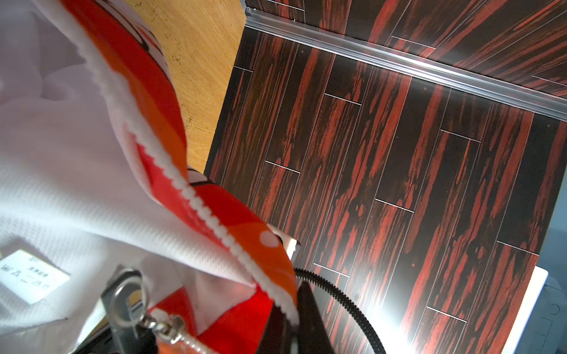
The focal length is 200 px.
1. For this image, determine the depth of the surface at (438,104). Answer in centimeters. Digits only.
55.2
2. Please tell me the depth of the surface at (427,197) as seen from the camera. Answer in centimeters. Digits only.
55.5
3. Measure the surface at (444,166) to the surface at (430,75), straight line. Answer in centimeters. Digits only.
23.6
